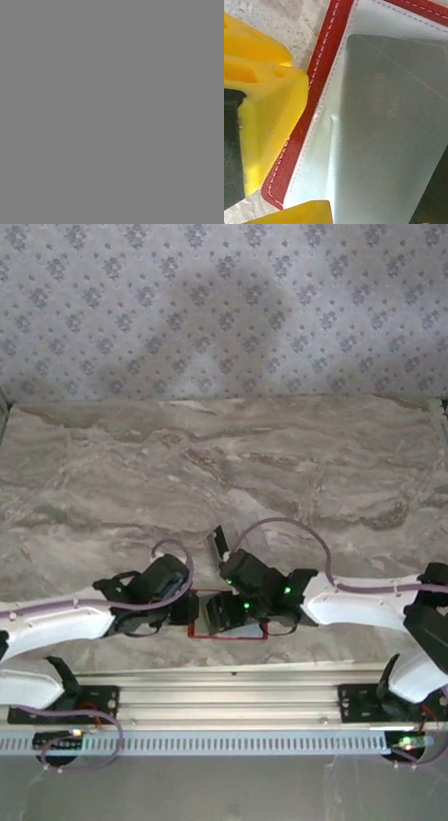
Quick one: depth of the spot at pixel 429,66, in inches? approx. 4.4 inches
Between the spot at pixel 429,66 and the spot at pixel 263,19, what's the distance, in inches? approx. 3.4 inches
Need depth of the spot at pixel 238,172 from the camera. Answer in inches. approx. 3.9 inches
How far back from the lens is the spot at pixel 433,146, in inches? approx. 4.4 inches
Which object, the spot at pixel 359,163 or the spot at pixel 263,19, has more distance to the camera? the spot at pixel 263,19
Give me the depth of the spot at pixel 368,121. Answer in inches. approx. 5.0 inches
